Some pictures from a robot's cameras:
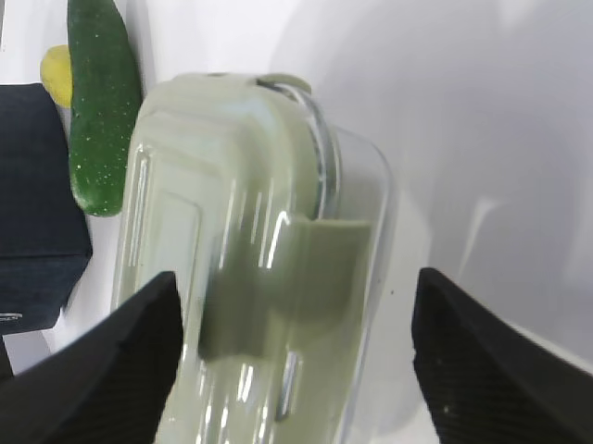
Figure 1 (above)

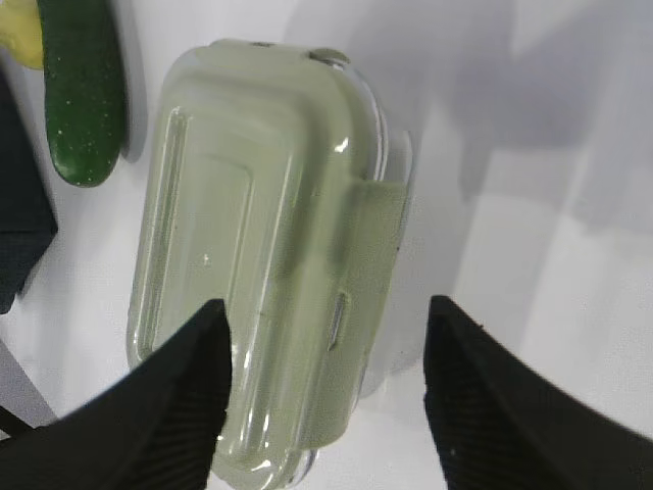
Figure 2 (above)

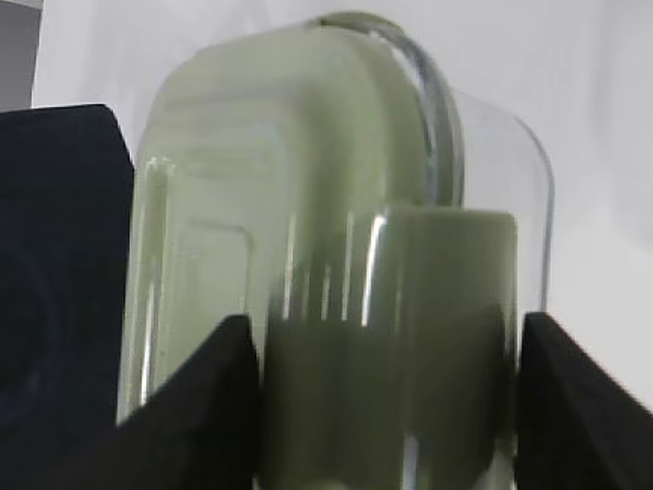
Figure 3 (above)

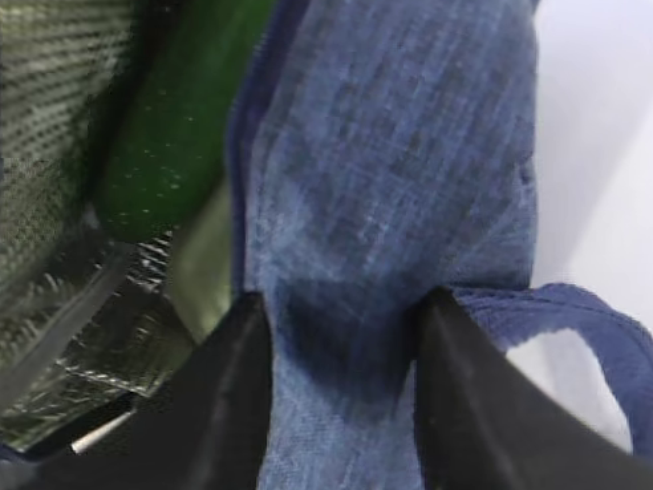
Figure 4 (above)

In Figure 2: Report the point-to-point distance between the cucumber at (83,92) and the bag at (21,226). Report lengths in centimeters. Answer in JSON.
{"result_cm": 14}
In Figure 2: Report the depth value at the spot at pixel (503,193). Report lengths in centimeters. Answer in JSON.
{"result_cm": 17}
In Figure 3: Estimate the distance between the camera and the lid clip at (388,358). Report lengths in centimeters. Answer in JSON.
{"result_cm": 10}
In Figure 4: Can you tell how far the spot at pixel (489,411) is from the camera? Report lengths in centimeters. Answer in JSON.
{"result_cm": 8}
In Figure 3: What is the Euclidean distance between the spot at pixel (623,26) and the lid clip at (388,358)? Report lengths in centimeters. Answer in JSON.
{"result_cm": 21}
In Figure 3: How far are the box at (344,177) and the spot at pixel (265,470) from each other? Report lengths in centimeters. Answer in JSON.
{"result_cm": 4}
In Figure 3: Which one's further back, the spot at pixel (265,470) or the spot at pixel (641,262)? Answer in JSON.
{"result": "spot at pixel (641,262)"}
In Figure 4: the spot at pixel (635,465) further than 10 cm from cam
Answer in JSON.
{"result": false}
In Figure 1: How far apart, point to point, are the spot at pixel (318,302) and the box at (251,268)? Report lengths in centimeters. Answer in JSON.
{"result_cm": 2}
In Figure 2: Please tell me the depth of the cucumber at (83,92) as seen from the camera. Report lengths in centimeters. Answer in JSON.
{"result_cm": 29}
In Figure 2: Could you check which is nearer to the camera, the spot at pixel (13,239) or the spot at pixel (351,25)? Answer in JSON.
{"result": "spot at pixel (351,25)"}
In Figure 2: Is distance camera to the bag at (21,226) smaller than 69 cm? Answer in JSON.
{"result": true}
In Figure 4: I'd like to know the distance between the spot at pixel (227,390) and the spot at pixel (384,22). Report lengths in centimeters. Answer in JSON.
{"result_cm": 6}
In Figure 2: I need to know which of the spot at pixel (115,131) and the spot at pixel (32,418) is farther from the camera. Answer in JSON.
{"result": "spot at pixel (32,418)"}
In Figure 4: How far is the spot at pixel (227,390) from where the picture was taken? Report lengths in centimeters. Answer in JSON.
{"result_cm": 9}
